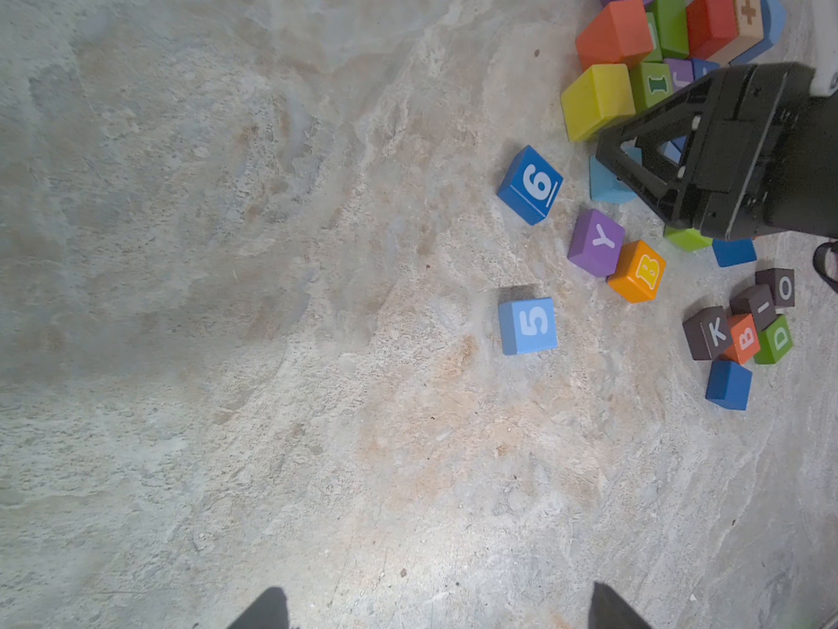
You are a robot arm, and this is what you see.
Give the along-axis distance from the fingertip plane to the cube at [529, 186]. (Unit: centimetres)

about 19.3 centimeters

How far must the arm move sideways so the gripper is aligned with the dark block at [707, 327]? (Unit: centimetres)

19.9 centimeters to the right

Move the end effector until it points at the cube at [529, 186] — how far in each direction, sideways and vertical? (Unit: centimetres)

5.0 centimeters to the right, then 6.9 centimeters up

How far in the gripper's pointing direction does the dark block at [707, 327] lie beyond the fingertips? (Unit: centimetres)

about 22.2 centimeters

